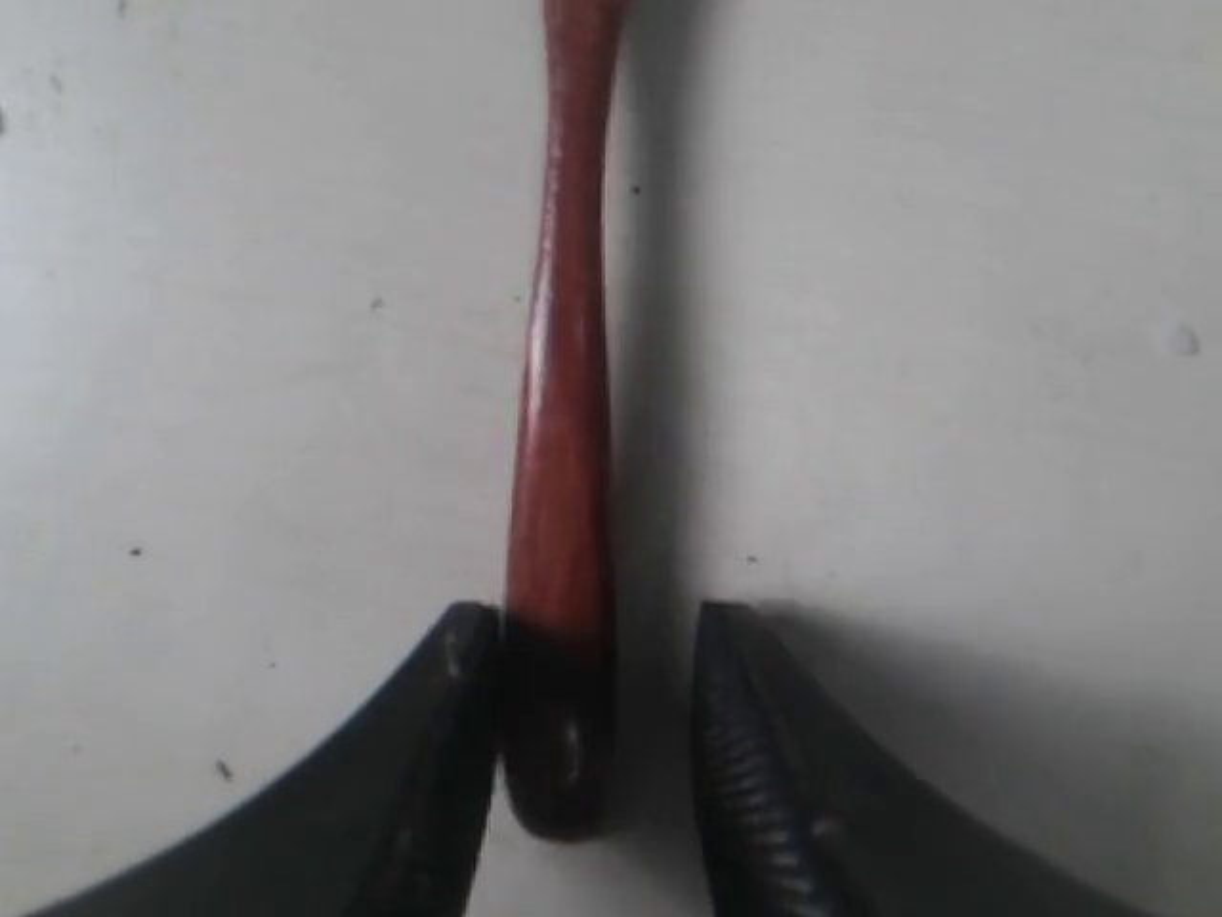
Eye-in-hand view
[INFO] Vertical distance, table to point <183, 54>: 0 centimeters
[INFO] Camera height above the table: 12 centimeters
